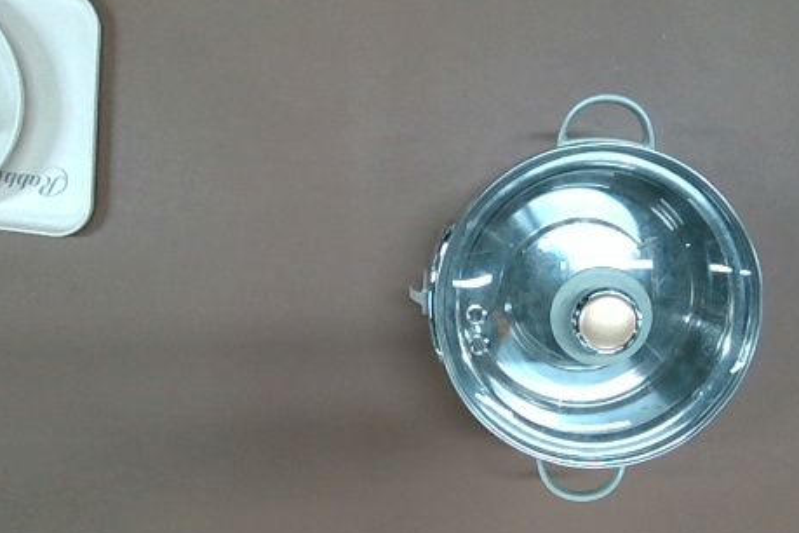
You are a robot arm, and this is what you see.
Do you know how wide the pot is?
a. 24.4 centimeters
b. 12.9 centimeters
a
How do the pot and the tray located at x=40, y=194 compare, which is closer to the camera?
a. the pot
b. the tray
a
